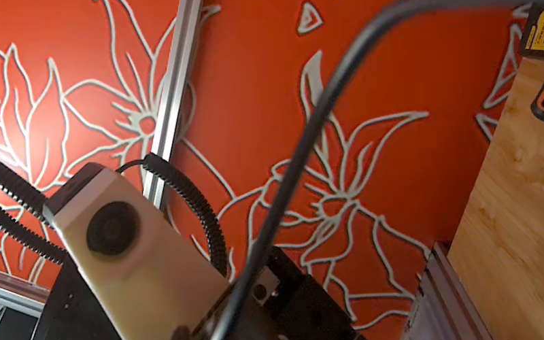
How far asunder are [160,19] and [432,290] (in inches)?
20.51

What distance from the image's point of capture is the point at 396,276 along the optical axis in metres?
0.760

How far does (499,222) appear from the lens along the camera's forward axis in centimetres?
57.6

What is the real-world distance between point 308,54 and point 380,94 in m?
0.113

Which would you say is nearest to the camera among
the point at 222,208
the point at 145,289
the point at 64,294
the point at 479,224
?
the point at 145,289

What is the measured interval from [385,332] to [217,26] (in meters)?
0.514

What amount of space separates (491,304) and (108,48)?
1.869ft

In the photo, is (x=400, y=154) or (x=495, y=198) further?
(x=400, y=154)

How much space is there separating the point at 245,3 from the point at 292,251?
363 mm

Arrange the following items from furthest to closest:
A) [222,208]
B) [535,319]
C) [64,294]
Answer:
1. [222,208]
2. [535,319]
3. [64,294]

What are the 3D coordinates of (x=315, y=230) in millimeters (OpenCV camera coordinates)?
(59, 78, 738)

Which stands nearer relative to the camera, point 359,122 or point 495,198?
point 495,198

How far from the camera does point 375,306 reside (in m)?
0.780

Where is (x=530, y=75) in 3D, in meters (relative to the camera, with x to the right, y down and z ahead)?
(0.292, -0.108, 0.566)

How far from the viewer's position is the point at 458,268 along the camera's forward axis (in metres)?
0.649

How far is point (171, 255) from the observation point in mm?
174

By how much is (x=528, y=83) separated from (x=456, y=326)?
283 millimetres

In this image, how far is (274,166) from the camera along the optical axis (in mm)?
704

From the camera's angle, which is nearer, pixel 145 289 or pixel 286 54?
pixel 145 289

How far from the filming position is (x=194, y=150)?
698mm

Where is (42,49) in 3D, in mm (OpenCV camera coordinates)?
(-356, -173, 646)

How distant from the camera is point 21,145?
27.70 inches

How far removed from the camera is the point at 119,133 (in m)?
0.691
